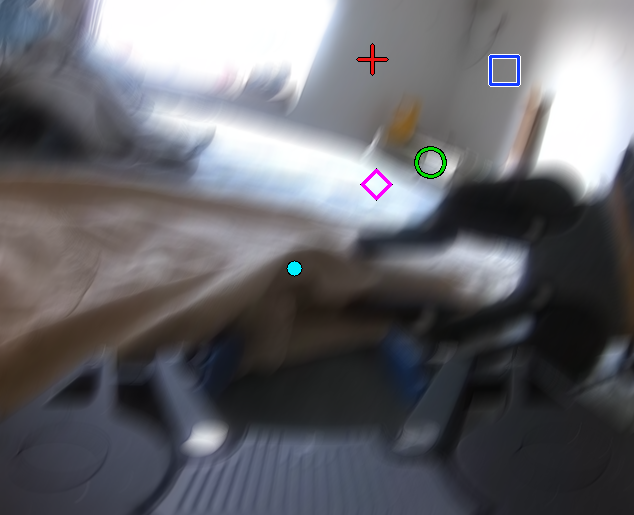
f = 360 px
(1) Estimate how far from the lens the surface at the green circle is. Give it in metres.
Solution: 2.04 meters
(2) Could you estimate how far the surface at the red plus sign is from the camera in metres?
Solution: 2.14 meters
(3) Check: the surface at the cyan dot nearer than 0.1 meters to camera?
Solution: Nope
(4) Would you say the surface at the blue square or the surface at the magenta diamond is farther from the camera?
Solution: The surface at the blue square
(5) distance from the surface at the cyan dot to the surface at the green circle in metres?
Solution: 2.10 meters
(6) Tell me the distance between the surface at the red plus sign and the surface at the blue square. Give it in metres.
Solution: 0.95 meters
